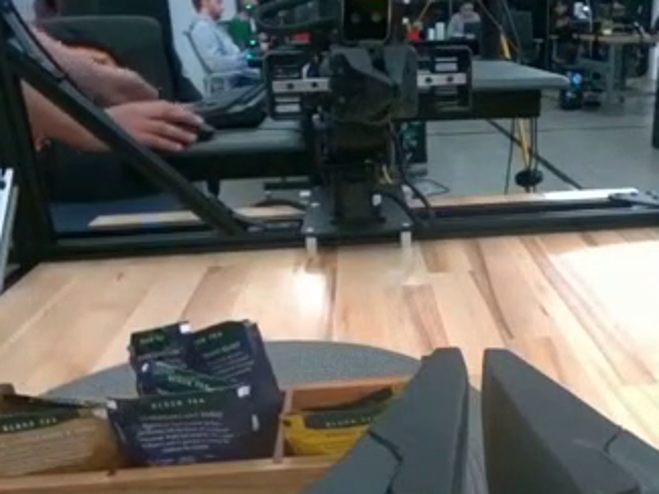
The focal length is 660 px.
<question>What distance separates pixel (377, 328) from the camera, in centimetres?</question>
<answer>Roughly 56cm.</answer>
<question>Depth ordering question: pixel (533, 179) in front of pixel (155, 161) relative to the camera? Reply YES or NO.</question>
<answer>NO.</answer>
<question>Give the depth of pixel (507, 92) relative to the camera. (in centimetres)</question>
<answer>Roughly 105cm.</answer>
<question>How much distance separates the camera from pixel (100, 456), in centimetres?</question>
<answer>Roughly 32cm.</answer>
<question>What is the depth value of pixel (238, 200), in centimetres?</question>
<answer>Roughly 103cm.</answer>
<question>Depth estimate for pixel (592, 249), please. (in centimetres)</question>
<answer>Roughly 69cm.</answer>
